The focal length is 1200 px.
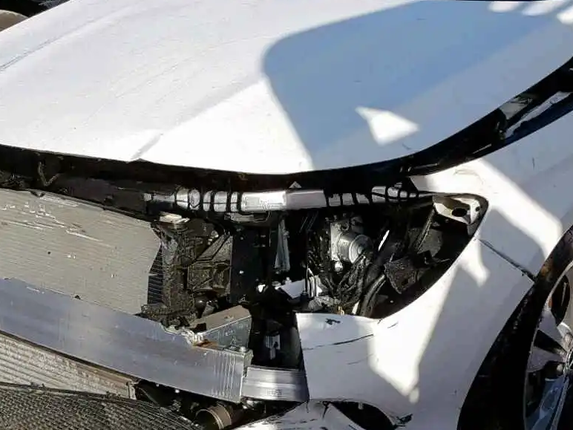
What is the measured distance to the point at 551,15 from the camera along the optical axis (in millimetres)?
3221

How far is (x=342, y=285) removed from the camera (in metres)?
2.76

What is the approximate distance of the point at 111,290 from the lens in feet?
9.53

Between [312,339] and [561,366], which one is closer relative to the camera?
[312,339]

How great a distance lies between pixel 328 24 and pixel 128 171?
0.81m

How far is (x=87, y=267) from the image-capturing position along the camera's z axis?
116 inches

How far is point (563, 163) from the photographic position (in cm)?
298

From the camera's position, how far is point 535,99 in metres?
3.13

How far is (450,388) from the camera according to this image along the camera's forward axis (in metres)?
2.76

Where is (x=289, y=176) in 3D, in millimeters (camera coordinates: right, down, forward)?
(8, -87, 2725)

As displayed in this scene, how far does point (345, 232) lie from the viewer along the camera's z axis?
281cm

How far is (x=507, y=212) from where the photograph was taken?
2808 millimetres

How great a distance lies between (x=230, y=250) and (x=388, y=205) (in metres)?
0.38

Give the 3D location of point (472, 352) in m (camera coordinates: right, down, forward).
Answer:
(0.43, 0.32, 2.77)

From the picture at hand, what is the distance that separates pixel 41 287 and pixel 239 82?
694mm

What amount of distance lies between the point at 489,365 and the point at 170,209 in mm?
840

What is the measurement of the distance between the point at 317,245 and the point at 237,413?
0.43 meters

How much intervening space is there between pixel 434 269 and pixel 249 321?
437 mm

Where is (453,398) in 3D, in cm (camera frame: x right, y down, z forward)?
(39, 43, 278)
